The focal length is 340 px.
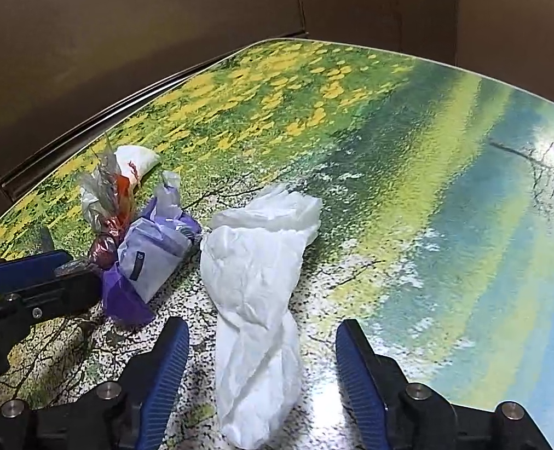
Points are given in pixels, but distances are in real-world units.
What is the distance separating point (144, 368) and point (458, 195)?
0.597 ft

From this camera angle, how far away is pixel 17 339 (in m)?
0.10

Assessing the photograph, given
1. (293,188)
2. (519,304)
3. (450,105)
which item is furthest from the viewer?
(450,105)

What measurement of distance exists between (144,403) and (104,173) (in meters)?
0.15

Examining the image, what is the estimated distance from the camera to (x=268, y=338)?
0.379 ft

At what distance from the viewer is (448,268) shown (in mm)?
149

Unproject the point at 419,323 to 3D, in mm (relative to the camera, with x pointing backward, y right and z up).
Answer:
(-133, 62, -42)

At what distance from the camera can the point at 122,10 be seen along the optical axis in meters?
0.35

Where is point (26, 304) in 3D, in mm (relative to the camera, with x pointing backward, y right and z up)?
(-113, -107, -33)

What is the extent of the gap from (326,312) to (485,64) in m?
1.02

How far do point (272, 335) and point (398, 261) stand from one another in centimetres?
7.7

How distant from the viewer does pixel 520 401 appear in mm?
98

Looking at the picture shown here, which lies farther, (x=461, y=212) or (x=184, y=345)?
(x=461, y=212)

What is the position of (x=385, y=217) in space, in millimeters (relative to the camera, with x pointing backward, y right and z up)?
(-177, 59, 5)

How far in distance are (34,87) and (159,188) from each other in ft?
1.15

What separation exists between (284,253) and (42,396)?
0.15 meters

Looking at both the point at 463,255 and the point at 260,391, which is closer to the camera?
the point at 260,391

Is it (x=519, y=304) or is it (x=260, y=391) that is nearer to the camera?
(x=260, y=391)

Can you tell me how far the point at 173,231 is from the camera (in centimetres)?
15.7

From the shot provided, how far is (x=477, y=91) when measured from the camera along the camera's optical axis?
0.26 meters

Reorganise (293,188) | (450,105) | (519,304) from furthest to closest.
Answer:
(450,105) → (293,188) → (519,304)

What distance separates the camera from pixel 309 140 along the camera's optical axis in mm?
236

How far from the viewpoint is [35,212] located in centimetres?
24.4
